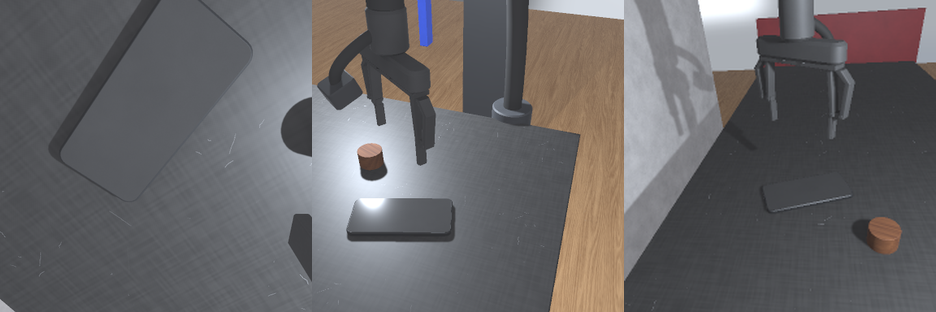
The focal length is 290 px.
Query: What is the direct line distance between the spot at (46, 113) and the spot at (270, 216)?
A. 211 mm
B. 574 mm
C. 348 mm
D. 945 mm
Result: A
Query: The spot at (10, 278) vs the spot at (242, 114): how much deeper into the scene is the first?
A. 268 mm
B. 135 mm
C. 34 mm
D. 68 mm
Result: D
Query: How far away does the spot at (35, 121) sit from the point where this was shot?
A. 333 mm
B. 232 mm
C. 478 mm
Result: B
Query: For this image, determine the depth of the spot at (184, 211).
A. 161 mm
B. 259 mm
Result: B
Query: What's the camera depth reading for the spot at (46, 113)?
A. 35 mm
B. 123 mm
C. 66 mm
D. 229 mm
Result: D
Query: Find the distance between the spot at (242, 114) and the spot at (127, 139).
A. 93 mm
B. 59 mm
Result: A
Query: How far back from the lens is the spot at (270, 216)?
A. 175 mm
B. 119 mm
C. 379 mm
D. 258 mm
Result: D
